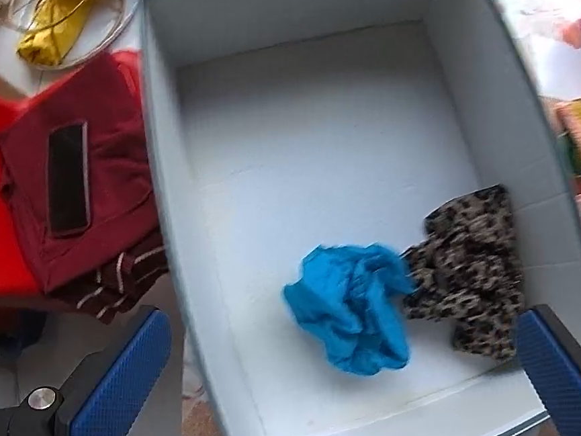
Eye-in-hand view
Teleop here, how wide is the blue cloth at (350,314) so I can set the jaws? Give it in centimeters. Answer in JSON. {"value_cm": 6.2}
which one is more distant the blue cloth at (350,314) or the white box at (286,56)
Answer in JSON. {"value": "white box"}
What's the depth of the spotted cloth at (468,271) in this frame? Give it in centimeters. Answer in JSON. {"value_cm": 24.0}
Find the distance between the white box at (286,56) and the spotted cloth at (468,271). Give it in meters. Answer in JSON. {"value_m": 0.199}
